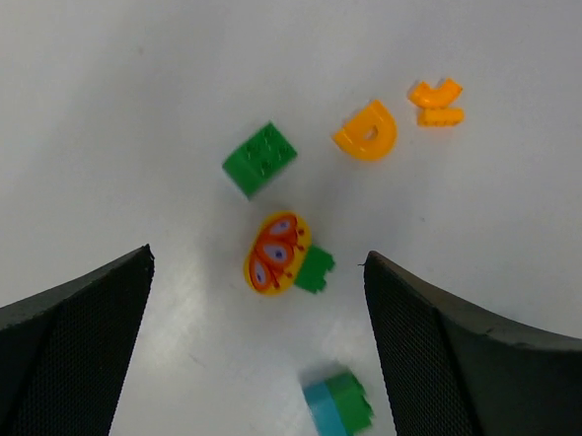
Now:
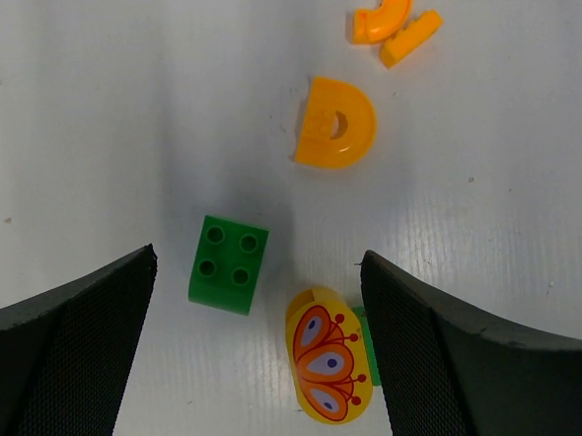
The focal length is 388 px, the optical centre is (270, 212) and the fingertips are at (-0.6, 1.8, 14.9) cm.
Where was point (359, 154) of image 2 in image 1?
[371, 158]
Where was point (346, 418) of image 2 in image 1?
[264, 292]
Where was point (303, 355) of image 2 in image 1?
[265, 238]
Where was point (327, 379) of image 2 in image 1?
[269, 262]
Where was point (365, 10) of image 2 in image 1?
[427, 85]
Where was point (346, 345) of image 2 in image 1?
[294, 250]
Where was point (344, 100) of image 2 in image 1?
[383, 122]
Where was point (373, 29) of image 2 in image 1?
[425, 98]
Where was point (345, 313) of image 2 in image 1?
[306, 231]
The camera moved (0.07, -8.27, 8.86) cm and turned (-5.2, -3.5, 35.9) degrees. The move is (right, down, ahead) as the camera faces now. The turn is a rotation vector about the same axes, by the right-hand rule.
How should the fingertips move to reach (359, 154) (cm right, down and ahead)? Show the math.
Same point in image 1: (371, 158)
Lens distortion: small
With the camera's turn undone = (371, 158) rotated by (5.2, 3.5, -35.9) degrees = (334, 64)
Disparity in y = 64 - 154 = -90 px
Pixels from centre = 64 - 212 = -148 px
Depth = (focal length × move down - pixels from centre × move ahead) / disparity = (388 × (-8.27) - (-148) × 8.86) / (-90) = (-3208.76 - (-1311.28)) / (-90) = -1897.48 / (-90) = 21.1 cm
Right of the camera = (x - centre x) × depth / focal length = (359 - 270) × 21.1 / 388 = 4.8 cm
Down from the camera = (y - centre y) × depth / focal length = (154 - 212) × 21.1 / 388 = -3.2 cm
Offset = (right, down, depth) - fingertips = (4.8, -3.2, 21.1) - (-0.6, 1.8, 14.9) = (5.4, -5.0, 6.2) cm
Between the fingers? no
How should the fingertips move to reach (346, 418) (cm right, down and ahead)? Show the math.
Same point in image 1: (264, 292)
Lens distortion: small
With the camera's turn undone = (264, 292) rotated by (5.2, 3.5, -35.9) degrees = (323, 240)
Disparity in y = 240 - 418 = -178 px
Pixels from centre = 240 - 212 = 28 px
Depth = (focal length × move down - pixels from centre × move ahead) / disparity = (388 × (-8.27) - 28 × 8.86) / (-178) = (-3208.76 - 248.08) / (-178) = -3456.84 / (-178) = 19.4 cm
Right of the camera = (x - centre x) × depth / focal length = (346 - 270) × 19.4 / 388 = 3.8 cm
Down from the camera = (y - centre y) × depth / focal length = (418 - 212) × 19.4 / 388 = 10.3 cm
Offset = (right, down, depth) - fingertips = (3.8, 10.3, 19.4) - (-0.6, 1.8, 14.9) = (4.4, 8.5, 4.5) cm
Between the fingers? no
